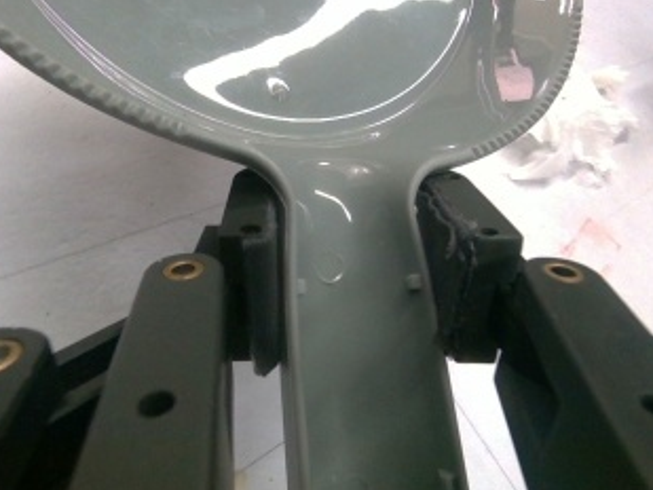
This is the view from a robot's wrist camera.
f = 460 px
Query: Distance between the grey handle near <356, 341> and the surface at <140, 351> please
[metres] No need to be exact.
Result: 0.04 m
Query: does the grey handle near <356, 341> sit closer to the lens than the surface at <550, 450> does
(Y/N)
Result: N
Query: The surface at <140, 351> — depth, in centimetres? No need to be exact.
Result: 6 cm
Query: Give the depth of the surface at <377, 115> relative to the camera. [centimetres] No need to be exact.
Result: 13 cm
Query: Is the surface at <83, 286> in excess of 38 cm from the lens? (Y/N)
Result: N
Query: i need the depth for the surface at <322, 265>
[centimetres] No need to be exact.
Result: 9 cm
